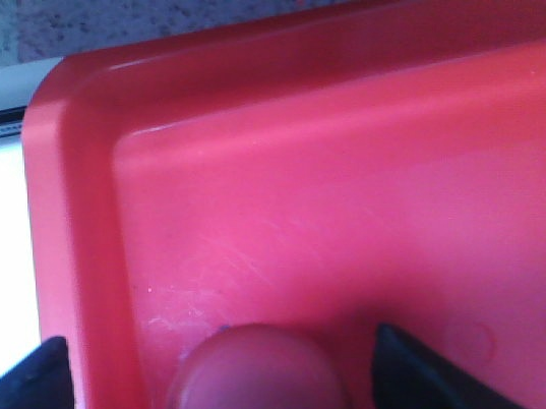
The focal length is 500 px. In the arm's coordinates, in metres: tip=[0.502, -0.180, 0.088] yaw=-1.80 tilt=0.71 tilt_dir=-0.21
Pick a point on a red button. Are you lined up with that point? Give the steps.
Red button: pixel (258, 407)
Spot straight below the gripper: (230, 370)
Offset right in the picture ≈ 0.005 m
Offset up in the picture ≈ -0.009 m
Picture right, in the arm's axes = (cos(yaw), sin(yaw)) = (cos(-1.80), sin(-1.80)) = (-0.227, -0.974)
Picture up, in the arm's axes = (-sin(yaw), cos(yaw)) = (0.974, -0.227)
Move = offset right × picture right + offset up × picture up = 0.005 × (-0.227, -0.974) + (-0.009) × (0.974, -0.227) = (-0.010, -0.003) m
Target = tip + move = (0.502, -0.180) + (-0.010, -0.003) = (0.492, -0.183) m
Distance to move = √((-0.010)² + (-0.003)²) = 0.010 m
Lined up (within 0.02 m)? 0.010 < 0.02, so yes
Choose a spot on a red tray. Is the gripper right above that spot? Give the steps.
Red tray: pixel (322, 194)
Spot straight below the gripper: (230, 370)
Offset right in the picture ≈ 0.036 m
Offset up in the picture ≈ 0.068 m
Picture right, in the arm's axes = (cos(yaw), sin(yaw)) = (cos(-1.80), sin(-1.80)) = (-0.227, -0.974)
Picture up, in the arm's axes = (-sin(yaw), cos(yaw)) = (0.974, -0.227)
Move = offset right × picture right + offset up × picture up = 0.036 × (-0.227, -0.974) + 0.068 × (0.974, -0.227) = (0.058, -0.051) m
Target = tip + move = (0.502, -0.180) + (0.058, -0.051) = (0.560, -0.231) m
Distance to move = √(0.058² + (-0.051)²) = 0.077 m
Lined up (within 0.02 m)? 0.077 ≥ 0.02, so no
